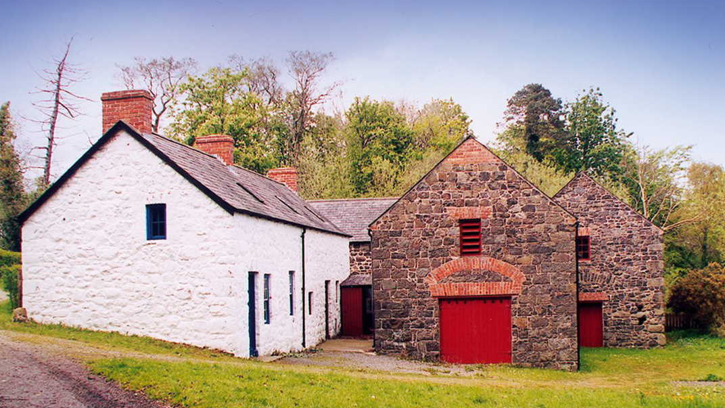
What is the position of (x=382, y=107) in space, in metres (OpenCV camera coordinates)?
(1.49, -7.20, 49.48)

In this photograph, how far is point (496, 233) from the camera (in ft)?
67.0

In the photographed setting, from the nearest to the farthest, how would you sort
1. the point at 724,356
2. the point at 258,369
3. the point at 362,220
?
1. the point at 258,369
2. the point at 724,356
3. the point at 362,220

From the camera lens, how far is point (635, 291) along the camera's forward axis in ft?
96.7

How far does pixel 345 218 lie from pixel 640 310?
1401 cm

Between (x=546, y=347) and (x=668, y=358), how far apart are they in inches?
321

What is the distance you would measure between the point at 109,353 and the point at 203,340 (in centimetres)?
289

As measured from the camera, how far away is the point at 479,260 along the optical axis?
803 inches

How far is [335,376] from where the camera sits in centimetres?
1418

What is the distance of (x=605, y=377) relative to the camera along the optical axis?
1887cm

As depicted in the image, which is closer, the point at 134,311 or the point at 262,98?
the point at 134,311

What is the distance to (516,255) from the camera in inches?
800

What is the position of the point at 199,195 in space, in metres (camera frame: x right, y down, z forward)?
(-4.29, -0.21, 17.48)

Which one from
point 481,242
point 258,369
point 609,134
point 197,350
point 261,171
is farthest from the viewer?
point 609,134

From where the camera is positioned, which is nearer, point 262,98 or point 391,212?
point 391,212

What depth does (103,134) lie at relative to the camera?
60.2ft

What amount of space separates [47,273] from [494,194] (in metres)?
13.1

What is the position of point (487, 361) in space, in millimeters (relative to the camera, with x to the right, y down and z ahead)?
(3796, 4768, 20109)

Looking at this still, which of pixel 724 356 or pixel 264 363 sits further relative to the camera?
pixel 724 356

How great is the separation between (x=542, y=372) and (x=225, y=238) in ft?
31.8

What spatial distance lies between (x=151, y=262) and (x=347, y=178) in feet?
103

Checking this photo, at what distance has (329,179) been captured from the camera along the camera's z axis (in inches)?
1851

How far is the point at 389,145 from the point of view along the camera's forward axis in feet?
162
